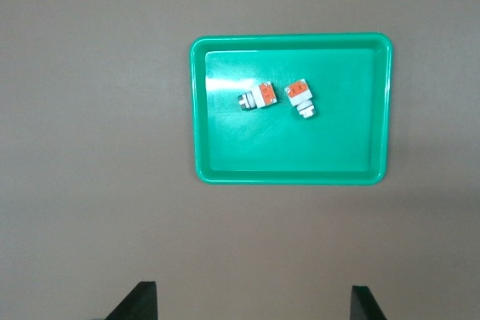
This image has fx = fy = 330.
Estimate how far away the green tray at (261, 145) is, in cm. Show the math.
Actual span ≈ 33.5 cm
Opposite edges: (193, 108), (388, 108)
Span in the image = 388 - 193 = 195 px
Distance from the camera = focal length * actual span / span in the image = 330 * 33.5 / 195 = 56.7 cm
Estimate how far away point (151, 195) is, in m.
0.634
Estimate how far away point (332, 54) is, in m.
0.562
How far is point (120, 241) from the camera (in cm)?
65.8
